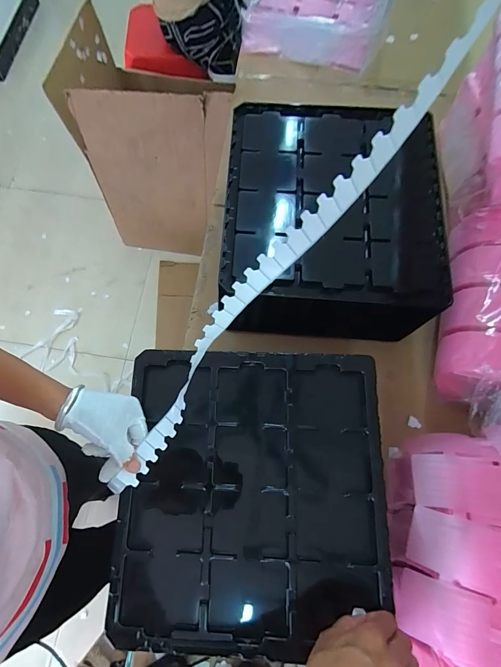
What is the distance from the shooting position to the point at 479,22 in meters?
0.247

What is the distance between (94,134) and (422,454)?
48.93 inches

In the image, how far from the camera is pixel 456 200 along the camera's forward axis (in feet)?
2.540

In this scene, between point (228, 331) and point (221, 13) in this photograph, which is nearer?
point (228, 331)

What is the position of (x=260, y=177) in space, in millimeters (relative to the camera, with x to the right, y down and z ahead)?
(4, -244, 610)

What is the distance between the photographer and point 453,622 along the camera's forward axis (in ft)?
1.259

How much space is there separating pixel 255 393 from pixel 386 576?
1.012 ft

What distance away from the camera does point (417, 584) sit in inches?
16.24

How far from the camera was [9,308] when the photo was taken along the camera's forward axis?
1358 mm

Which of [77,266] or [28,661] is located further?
[77,266]

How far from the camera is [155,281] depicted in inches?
59.15

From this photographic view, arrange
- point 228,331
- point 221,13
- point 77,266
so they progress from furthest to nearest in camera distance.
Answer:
1. point 77,266
2. point 221,13
3. point 228,331

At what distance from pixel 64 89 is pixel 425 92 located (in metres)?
1.071

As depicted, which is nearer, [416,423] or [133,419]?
[133,419]

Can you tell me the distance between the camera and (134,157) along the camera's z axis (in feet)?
3.858

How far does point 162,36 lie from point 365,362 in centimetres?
137.3

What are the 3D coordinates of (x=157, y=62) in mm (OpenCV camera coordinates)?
(-361, -946, 1339)

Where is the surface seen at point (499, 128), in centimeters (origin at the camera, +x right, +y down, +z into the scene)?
(36.6, -29.8, 63.1)

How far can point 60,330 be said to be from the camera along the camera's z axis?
1.354m

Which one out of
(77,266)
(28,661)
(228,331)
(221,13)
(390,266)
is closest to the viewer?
(390,266)

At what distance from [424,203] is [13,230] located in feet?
5.466

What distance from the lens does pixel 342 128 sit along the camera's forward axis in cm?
66.7

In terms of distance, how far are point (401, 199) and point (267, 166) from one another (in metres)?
0.224
